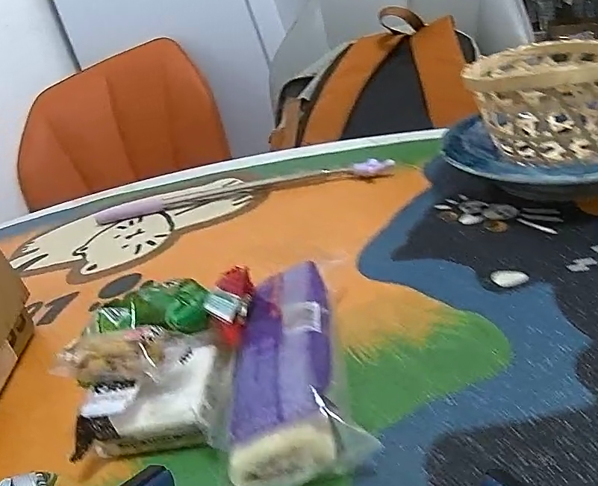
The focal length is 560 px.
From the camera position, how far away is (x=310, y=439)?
189 millimetres

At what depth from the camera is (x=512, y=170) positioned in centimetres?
30.8

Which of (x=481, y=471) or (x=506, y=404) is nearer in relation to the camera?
(x=481, y=471)

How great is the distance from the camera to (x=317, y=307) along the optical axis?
0.247 meters

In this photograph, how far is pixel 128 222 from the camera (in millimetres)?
539

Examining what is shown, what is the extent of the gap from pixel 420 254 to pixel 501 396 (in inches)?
4.93

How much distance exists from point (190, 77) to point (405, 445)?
1043mm

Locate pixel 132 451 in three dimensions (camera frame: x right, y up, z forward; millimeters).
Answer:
(-77, -93, 234)

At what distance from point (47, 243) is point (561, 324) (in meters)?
0.540

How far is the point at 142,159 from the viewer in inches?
47.39

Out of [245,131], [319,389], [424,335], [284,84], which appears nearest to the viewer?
[319,389]

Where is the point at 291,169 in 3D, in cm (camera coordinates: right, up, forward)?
(-0.7, 6.9, 51.8)

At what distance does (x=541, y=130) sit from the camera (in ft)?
1.010

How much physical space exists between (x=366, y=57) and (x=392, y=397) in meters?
0.683

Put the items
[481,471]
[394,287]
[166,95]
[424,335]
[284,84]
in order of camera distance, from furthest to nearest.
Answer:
[166,95], [284,84], [394,287], [424,335], [481,471]

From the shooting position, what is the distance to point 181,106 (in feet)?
3.712

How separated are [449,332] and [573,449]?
0.088 m

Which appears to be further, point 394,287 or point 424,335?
point 394,287

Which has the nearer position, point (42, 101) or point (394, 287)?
point (394, 287)

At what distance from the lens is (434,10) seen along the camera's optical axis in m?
0.810

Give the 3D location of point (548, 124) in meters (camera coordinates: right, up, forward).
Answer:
(0.145, 0.075, 0.303)

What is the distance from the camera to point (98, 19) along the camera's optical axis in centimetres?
120.9

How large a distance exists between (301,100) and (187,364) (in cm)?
69.0
